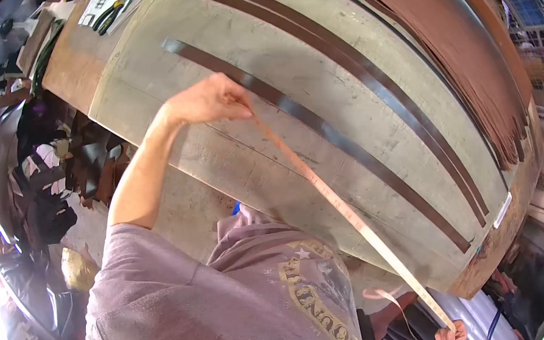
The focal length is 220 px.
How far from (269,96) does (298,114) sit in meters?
0.071

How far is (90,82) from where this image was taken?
1.322 ft

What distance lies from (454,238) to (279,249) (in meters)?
0.701

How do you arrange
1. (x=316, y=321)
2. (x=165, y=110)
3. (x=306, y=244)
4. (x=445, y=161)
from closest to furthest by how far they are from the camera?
(x=316, y=321) < (x=165, y=110) < (x=306, y=244) < (x=445, y=161)

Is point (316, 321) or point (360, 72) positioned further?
point (360, 72)

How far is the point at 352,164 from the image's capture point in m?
0.474

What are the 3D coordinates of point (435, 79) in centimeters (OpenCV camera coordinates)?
(44.5, -25.6, 42.3)

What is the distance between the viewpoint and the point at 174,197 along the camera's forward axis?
135.2 centimetres

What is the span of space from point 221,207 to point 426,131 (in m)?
1.216

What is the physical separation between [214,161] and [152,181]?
6.80 inches

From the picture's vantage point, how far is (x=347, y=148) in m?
0.466

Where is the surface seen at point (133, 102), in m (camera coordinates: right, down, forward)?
(-0.325, -0.164, 0.413)

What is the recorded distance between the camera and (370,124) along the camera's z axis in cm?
45.5

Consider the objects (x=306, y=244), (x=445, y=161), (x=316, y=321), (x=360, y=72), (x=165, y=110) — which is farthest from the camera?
(x=445, y=161)

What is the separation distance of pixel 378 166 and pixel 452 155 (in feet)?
0.932

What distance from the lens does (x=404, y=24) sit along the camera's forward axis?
1.217 feet

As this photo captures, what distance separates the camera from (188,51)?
39.3cm

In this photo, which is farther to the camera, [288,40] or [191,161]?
[191,161]

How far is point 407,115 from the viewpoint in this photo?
0.449 meters

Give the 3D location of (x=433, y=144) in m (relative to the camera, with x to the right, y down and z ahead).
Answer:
(0.442, -0.076, 0.468)

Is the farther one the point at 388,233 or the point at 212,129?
the point at 388,233

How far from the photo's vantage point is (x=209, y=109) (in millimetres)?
301

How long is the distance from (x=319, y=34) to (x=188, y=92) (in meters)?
0.311
